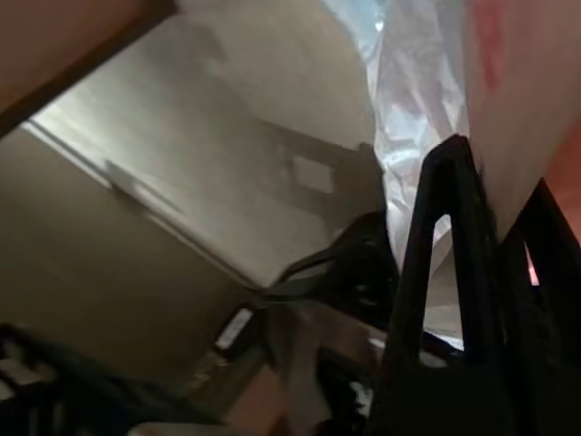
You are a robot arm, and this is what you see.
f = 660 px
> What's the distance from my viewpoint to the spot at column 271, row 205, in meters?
1.13 meters.
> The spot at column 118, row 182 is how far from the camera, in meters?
1.47 meters.
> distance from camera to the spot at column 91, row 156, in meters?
1.47 meters.
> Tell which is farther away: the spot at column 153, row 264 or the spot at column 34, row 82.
The spot at column 153, row 264.
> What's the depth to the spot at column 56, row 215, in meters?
1.52 meters.
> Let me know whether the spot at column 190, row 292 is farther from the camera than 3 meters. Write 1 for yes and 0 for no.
0
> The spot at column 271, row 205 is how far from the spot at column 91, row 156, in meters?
0.52 meters.
